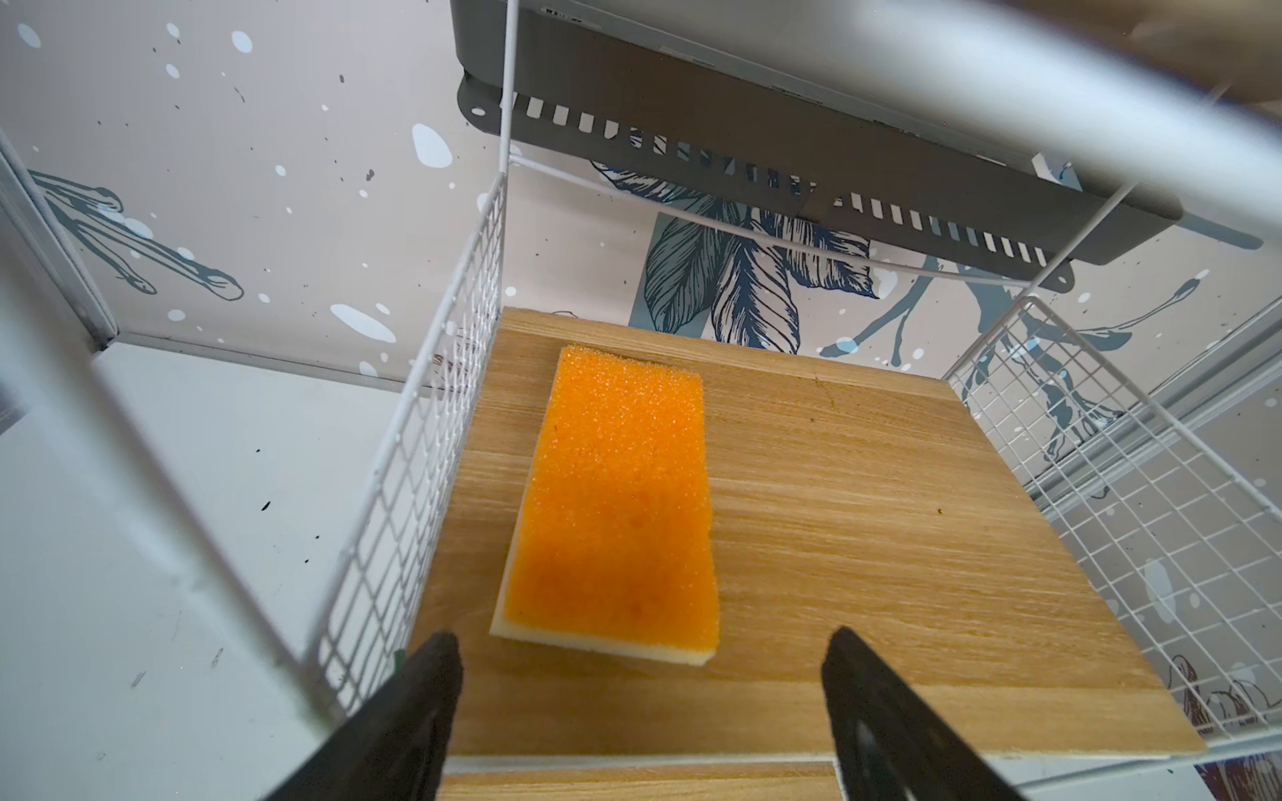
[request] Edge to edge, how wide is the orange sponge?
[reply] About 66 mm, judging by the image.
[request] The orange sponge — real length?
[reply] close to 116 mm
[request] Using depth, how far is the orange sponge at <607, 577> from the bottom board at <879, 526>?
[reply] Just about 135 mm.
